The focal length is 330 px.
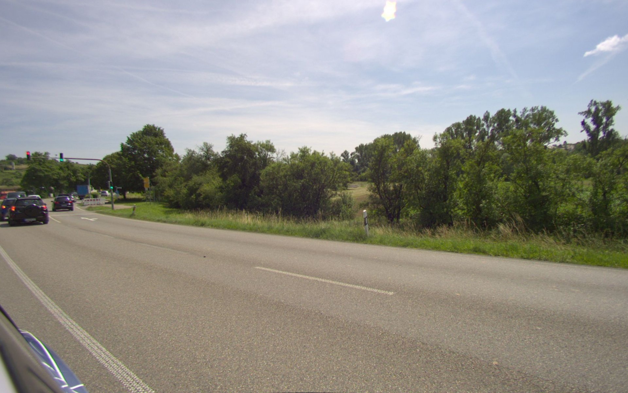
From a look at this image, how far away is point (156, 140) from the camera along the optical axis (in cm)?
6316

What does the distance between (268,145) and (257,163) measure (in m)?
2.54

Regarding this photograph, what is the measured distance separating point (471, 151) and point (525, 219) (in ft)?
13.1

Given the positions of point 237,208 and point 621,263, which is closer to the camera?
point 621,263

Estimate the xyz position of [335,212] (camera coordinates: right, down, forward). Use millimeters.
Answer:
(1818, 1099, 22232)

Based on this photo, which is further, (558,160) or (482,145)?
(482,145)

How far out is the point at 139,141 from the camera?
62.4 m

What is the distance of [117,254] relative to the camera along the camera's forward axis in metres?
8.92

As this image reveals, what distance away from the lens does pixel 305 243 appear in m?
10.2

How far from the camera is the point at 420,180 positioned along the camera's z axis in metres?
17.0

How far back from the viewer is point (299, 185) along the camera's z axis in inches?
902

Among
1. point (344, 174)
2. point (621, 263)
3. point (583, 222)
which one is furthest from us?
point (344, 174)

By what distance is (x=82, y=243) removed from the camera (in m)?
11.3

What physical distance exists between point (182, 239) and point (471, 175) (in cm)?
1325

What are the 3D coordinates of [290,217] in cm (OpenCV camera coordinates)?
(-137, 155, 2403)

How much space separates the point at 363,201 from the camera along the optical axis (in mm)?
20144

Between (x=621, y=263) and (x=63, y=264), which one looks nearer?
(x=621, y=263)

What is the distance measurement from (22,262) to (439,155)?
17.3m

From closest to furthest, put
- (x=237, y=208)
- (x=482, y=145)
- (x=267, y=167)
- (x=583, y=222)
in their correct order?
(x=583, y=222) < (x=482, y=145) < (x=267, y=167) < (x=237, y=208)

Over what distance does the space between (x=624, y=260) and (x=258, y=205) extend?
78.0 ft

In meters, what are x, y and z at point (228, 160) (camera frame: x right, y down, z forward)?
(-6.88, -2.85, 27.92)

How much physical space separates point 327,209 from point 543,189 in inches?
469

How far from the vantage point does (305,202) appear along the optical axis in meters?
23.5
